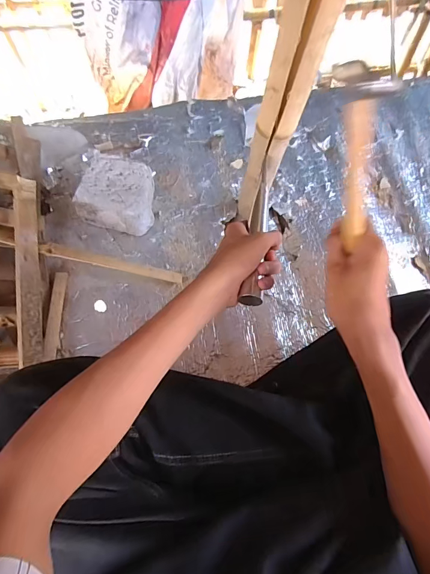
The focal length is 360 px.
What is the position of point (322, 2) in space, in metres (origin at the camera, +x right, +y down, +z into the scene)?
(0.103, -0.271, 0.332)

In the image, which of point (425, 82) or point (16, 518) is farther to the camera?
point (425, 82)

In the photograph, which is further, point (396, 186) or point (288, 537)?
point (396, 186)

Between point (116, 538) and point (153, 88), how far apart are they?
4.272 feet

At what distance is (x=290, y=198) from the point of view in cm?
71.9

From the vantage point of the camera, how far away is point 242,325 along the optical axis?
2.042 feet

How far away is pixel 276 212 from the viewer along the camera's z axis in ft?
2.337

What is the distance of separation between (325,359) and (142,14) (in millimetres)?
1142

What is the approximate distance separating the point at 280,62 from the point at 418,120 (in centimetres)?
55.4

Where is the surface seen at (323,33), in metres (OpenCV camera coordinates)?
(0.113, -0.261, 0.360)

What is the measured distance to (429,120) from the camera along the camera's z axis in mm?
780

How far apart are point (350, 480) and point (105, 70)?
140.6 centimetres

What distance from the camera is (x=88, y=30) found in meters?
1.098

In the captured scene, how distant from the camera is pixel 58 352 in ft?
1.943

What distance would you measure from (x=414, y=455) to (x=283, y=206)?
19.57 inches

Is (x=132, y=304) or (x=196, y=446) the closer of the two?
(x=196, y=446)

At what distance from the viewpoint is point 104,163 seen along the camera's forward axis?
64.8 cm

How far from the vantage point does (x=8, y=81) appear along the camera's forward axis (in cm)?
144.9

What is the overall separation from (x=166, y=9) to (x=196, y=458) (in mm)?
1181

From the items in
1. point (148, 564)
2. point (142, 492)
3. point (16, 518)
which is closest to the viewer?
point (16, 518)

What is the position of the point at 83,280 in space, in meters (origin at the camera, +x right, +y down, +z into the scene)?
(-0.236, -0.013, 0.642)

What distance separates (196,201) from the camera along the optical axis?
0.716 metres

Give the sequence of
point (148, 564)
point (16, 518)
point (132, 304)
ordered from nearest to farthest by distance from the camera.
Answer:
point (16, 518) → point (148, 564) → point (132, 304)
